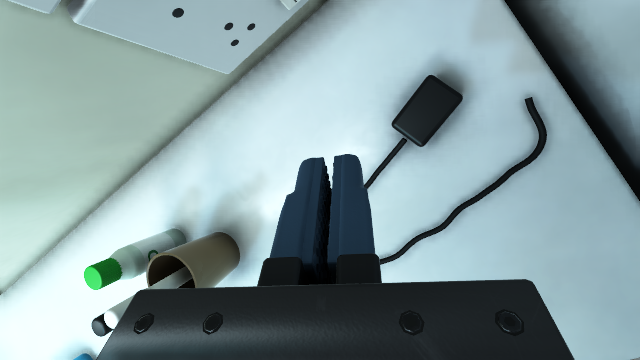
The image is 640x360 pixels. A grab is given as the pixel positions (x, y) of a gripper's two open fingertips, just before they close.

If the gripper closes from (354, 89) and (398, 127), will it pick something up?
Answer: No

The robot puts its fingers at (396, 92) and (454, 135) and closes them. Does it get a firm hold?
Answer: Yes

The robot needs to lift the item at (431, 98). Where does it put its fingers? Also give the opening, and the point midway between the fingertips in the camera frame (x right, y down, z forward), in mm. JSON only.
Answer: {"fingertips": [[400, 95], [450, 131]], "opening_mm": 63, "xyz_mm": [107, -68, 289]}

